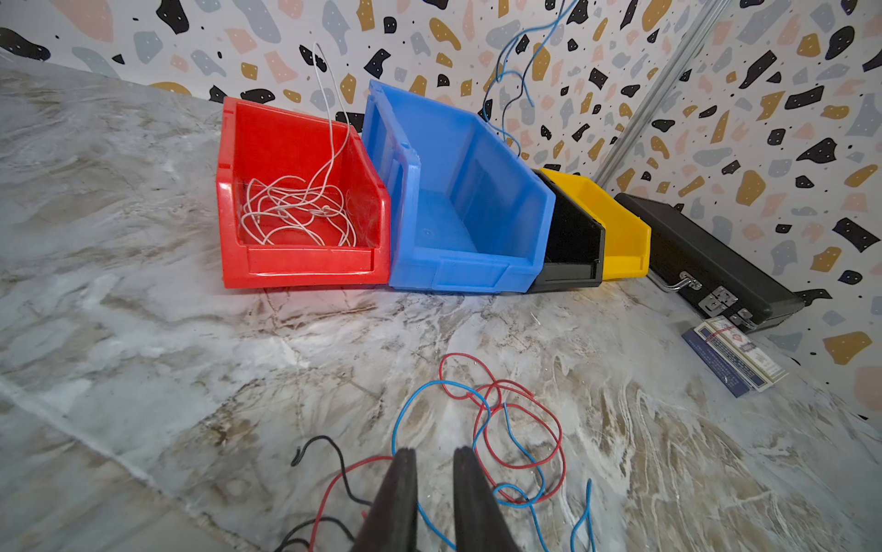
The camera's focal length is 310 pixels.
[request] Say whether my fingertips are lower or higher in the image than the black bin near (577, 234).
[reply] Lower.
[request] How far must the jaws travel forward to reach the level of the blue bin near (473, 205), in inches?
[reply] About 13.7 inches.
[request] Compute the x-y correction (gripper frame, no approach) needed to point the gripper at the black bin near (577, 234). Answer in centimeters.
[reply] 18.5 centimeters to the right, 3.8 centimeters down.
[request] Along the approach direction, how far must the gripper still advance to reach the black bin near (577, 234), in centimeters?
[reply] About 32.7 centimeters.
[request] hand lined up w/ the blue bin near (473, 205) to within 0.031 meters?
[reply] Nope.
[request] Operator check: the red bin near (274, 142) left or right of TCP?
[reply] Left.
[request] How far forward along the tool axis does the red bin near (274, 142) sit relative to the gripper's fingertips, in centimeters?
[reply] About 27.6 centimeters.
